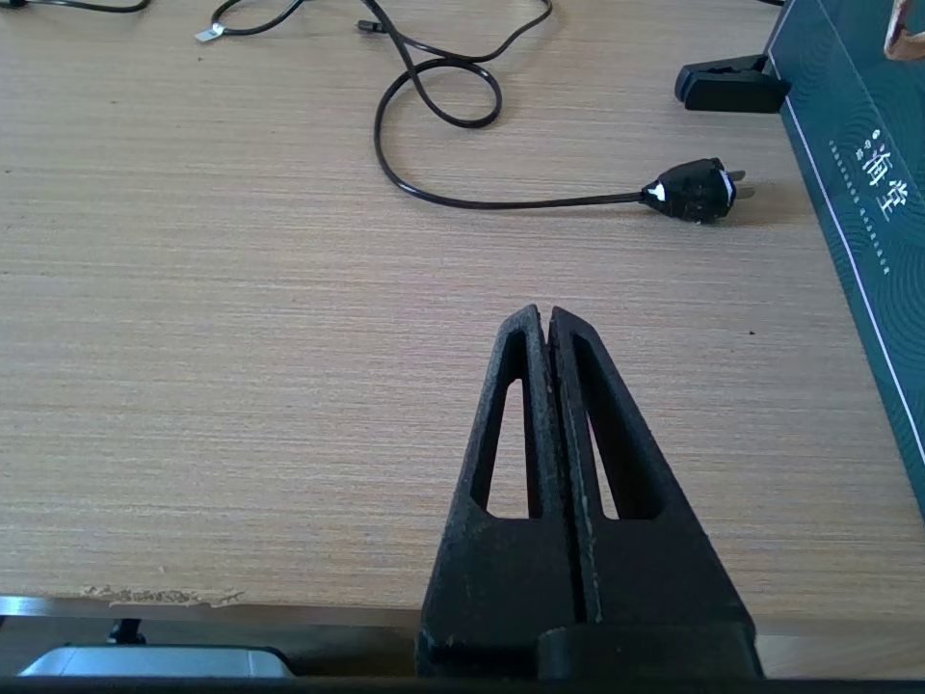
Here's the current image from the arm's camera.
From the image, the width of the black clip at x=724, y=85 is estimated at 1.3 inches.
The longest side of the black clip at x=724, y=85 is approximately 2.5 inches.
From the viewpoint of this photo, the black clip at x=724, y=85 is 14.0 inches away.
